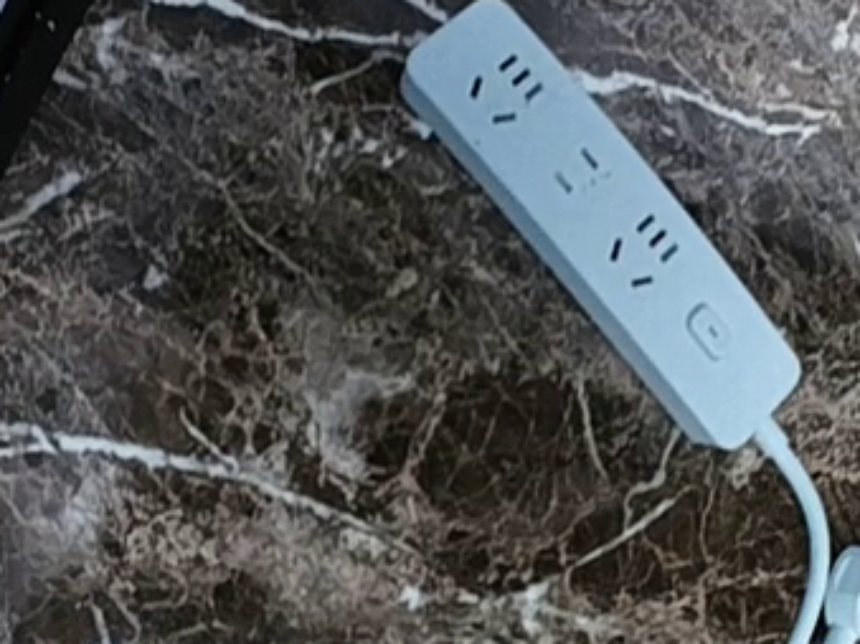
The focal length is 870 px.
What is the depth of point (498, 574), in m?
0.287
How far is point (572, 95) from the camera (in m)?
0.284
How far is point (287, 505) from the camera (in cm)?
28.1
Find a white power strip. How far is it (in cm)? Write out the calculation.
Location: (577, 188)
Opposite edges: (441, 30), (768, 419)
Span in pixels = √((768 − 441)² + (419 − 30)²) = 508 px
Actual span ≈ 17.3 cm
Depth = focal length × actual span / span in pixels = 870 × 17.3 / 508 = 29.6 cm
